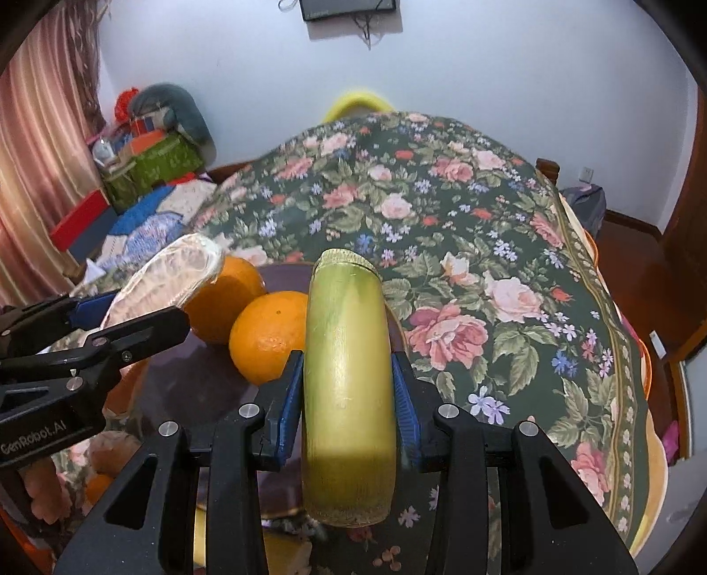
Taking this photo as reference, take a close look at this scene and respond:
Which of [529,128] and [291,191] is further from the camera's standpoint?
[529,128]

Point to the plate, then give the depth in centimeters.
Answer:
(194, 380), 17.3 centimeters

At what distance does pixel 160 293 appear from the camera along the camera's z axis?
116 millimetres

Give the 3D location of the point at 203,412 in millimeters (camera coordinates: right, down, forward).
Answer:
(-96, 80, 156)

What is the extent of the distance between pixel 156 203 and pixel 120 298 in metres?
0.914

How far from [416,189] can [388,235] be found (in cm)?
9.5

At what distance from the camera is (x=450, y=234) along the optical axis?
25.1 centimetres

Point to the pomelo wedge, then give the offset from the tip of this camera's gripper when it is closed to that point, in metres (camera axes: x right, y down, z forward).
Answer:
(176,274), offset (-0.089, -0.047, -0.006)

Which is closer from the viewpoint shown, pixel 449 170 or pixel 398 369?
pixel 398 369

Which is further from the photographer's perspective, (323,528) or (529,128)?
(529,128)

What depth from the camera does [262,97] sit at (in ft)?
3.557

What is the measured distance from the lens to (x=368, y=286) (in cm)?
12.1

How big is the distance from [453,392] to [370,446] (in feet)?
0.277

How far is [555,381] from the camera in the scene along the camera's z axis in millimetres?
139

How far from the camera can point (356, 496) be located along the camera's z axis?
71mm

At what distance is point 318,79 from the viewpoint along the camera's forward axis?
987mm

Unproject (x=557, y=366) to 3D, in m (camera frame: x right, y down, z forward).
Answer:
(0.149, 0.051, 0.144)

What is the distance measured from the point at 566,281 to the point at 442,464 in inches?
9.48

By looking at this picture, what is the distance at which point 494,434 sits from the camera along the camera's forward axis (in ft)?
0.213

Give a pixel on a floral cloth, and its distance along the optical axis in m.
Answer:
(464, 248), 0.236 m
